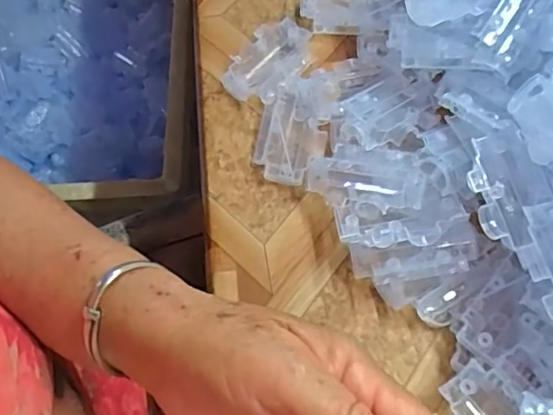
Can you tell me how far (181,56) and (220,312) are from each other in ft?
1.751

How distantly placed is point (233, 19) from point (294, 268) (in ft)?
0.641

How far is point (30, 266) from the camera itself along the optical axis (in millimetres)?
283

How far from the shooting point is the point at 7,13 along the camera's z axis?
971mm

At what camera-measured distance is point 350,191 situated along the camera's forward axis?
32.9 cm

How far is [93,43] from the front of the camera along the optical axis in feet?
3.017

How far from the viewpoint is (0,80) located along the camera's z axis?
0.946m

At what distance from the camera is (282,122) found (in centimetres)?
36.5

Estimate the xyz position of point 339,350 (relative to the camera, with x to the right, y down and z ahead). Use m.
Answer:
(0.027, 0.060, 0.244)

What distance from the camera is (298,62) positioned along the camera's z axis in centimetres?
38.8

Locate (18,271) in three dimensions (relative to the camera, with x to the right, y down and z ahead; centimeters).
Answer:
(-13.2, 3.2, 28.6)

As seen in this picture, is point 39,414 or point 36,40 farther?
point 36,40

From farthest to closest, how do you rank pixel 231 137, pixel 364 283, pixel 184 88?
pixel 184 88 → pixel 231 137 → pixel 364 283

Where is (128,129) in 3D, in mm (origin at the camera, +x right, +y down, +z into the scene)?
(-239, -126, 895)

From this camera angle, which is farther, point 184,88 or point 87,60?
point 87,60

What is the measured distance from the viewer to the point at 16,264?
11.21 inches

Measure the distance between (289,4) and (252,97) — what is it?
8.7 centimetres

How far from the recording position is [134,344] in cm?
25.9

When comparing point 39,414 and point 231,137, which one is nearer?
point 39,414

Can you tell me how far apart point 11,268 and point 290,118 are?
18.8 cm

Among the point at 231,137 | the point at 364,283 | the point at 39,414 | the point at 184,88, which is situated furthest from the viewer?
the point at 184,88

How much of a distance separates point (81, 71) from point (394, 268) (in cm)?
75.6

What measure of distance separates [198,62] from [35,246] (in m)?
0.180
